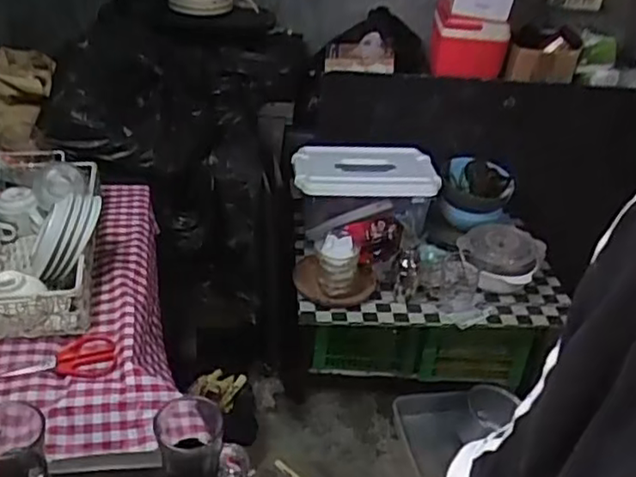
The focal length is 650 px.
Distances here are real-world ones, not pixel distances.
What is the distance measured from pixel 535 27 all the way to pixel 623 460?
6.577 ft

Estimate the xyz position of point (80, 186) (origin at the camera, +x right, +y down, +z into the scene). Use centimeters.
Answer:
(-40.9, -9.0, 110.0)

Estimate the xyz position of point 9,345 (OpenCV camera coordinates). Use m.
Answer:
(-0.429, 0.149, 0.884)

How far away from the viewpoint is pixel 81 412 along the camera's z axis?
0.828m

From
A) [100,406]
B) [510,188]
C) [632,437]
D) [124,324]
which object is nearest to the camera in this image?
[632,437]

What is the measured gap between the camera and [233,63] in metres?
1.768

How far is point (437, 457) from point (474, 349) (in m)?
0.288

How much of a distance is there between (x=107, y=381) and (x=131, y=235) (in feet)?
1.155

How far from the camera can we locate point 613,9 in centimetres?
203.7

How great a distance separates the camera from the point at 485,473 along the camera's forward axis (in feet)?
1.258

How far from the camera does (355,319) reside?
5.124ft

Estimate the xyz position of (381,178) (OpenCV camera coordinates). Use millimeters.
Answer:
(169, -162, 1764)

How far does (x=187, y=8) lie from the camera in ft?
5.550

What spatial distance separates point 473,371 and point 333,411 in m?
0.396

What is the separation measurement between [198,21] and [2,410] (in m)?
1.226

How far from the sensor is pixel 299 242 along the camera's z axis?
179.4cm

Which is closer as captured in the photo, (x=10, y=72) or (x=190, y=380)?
(x=10, y=72)

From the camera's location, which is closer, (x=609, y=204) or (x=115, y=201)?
(x=115, y=201)

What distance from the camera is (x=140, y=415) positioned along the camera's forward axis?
2.774 ft

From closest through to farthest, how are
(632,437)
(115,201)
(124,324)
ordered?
(632,437) < (124,324) < (115,201)

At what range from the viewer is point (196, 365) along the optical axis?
1.605m

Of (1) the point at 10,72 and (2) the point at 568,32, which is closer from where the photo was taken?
(1) the point at 10,72

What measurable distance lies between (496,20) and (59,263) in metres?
1.459
